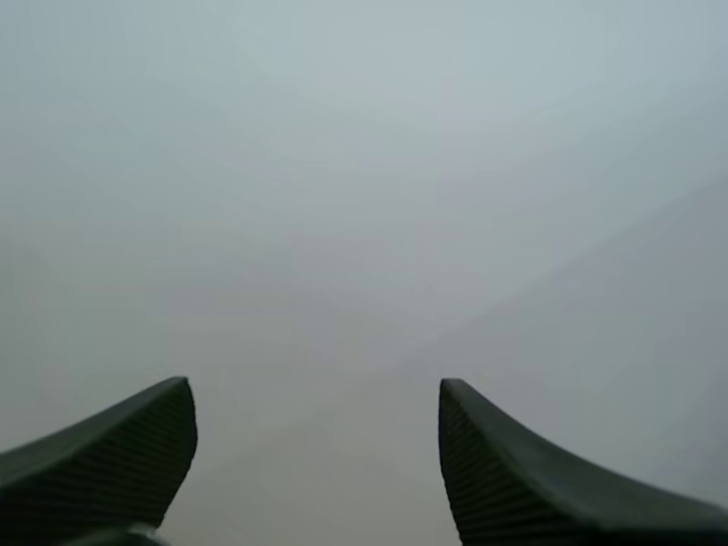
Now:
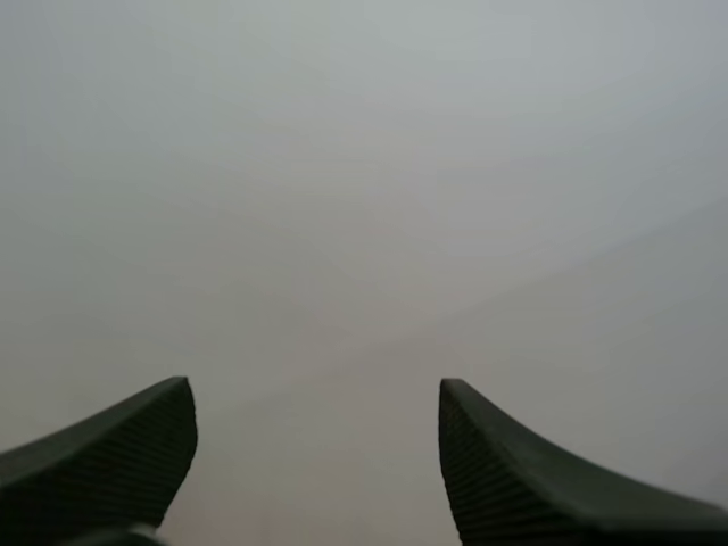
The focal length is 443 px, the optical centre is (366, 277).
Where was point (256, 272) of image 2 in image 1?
[202, 340]
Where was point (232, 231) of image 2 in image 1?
[171, 302]
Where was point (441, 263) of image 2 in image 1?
[386, 303]
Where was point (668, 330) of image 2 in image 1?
[609, 333]
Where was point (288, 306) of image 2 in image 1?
[239, 369]
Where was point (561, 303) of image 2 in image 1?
[506, 323]
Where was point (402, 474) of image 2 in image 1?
[382, 522]
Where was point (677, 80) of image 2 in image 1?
[570, 105]
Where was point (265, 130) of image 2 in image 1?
[191, 198]
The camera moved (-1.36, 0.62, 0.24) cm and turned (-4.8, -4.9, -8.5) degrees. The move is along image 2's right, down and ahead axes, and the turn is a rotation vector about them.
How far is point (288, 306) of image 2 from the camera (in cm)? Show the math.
Match in image 1: (239, 369)
Lens distortion: small
Corrected for the turn = (239, 369) rotated by (4.8, 4.9, 8.5) degrees = (271, 313)
Parallax in x = 271 - 288 = -17 px
Pixels from centre = 271 - 366 = -95 px
Depth = (focal length · move right - pixels from centre · move ahead) / parallax = (443 · (-1.36) - (-95) · 0.24) / (-17) = (-602.48 - (-22.8)) / (-17) = -579.68 / (-17) = 34.1 cm
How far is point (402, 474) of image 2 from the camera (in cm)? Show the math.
Match in image 1: (382, 522)
Lens distortion: small
Corrected for the turn = (382, 522) rotated by (4.8, 4.9, 8.5) degrees = (386, 479)
Parallax in x = 386 - 402 = -16 px
Pixels from centre = 386 - 366 = 20 px
Depth = (focal length · move right - pixels from centre · move ahead) / parallax = (443 · (-1.36) - 20 · 0.24) / (-16) = (-602.48 - 4.8) / (-16) = -607.28 / (-16) = 38.0 cm
